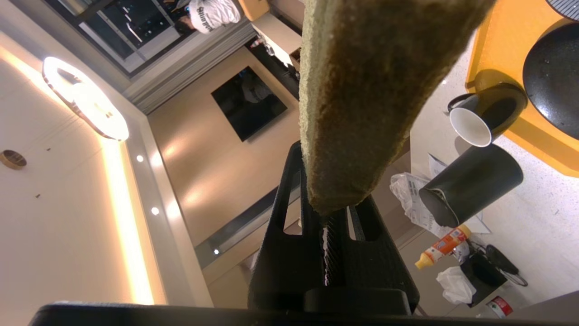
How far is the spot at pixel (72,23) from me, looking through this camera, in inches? 144.6
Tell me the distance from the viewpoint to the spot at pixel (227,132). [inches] 152.9
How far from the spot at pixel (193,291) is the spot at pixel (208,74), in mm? 3133
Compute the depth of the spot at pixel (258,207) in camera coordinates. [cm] 328.3
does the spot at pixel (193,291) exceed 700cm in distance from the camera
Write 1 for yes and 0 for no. 0
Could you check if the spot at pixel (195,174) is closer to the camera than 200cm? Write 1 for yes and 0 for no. 0
